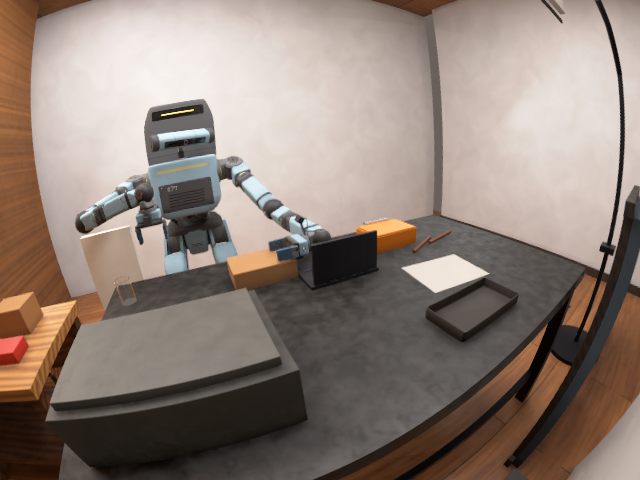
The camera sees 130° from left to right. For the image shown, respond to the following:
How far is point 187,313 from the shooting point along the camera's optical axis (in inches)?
19.77

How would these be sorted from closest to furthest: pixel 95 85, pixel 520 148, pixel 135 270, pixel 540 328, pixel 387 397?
1. pixel 387 397
2. pixel 540 328
3. pixel 135 270
4. pixel 95 85
5. pixel 520 148

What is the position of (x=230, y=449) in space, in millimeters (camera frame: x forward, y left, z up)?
(371, 152, -355)

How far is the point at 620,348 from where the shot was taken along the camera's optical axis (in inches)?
42.20

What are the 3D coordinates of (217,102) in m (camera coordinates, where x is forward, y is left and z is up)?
(2.560, 1.061, 1.423)

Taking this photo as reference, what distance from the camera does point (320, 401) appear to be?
476 mm

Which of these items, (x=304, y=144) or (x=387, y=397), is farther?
(x=304, y=144)

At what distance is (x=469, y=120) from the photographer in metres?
3.13

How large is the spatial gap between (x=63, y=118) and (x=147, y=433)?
10.492 ft

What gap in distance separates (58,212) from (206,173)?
2.27 metres

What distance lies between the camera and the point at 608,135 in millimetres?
1555

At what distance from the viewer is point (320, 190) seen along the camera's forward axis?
336.6 centimetres

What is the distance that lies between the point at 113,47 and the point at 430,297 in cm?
341.1

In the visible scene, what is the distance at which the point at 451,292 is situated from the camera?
31.34 inches

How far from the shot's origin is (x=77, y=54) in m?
1.68

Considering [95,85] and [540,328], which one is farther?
[95,85]

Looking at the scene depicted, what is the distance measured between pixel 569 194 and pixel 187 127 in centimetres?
348.5

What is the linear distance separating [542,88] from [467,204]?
1.89m

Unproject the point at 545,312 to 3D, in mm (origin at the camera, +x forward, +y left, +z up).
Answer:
(616, -651, -209)

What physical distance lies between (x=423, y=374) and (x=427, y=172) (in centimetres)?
403.4

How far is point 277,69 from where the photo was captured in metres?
2.71

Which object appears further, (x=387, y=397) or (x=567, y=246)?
(x=567, y=246)

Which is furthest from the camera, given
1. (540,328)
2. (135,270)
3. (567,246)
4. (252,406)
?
(567,246)
